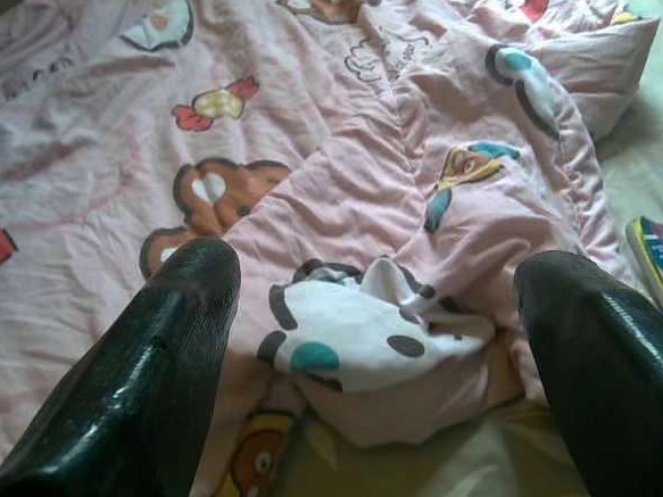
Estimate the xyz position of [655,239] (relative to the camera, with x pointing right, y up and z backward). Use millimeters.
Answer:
(307, 9, -419)

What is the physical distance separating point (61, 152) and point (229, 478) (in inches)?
16.08

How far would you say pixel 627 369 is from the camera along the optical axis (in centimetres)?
6.2

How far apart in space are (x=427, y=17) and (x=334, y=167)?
1.253 feet

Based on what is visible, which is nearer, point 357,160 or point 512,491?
point 512,491

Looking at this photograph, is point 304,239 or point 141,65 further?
point 141,65

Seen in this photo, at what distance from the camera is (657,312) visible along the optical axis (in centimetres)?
6.8

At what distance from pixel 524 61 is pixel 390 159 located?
0.592 ft

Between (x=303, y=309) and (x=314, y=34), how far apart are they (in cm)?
51.8

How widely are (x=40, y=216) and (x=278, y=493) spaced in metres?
0.35

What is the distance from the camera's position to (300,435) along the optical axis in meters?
0.33

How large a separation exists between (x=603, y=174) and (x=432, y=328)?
0.31 m

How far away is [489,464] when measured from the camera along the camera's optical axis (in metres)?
0.32

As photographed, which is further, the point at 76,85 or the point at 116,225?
the point at 76,85

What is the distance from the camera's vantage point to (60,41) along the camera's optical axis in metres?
0.64

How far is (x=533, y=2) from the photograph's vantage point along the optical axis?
684 mm

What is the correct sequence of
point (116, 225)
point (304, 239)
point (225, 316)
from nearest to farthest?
point (225, 316) → point (304, 239) → point (116, 225)

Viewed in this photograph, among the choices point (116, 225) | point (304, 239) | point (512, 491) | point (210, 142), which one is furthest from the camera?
point (210, 142)

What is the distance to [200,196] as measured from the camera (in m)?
0.47

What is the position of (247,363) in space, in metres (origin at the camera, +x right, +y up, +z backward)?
(-0.050, -0.068, -0.271)

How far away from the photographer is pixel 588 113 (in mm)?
493

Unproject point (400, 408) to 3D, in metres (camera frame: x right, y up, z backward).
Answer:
(0.046, -0.108, -0.306)

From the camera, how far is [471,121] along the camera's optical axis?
1.588 feet
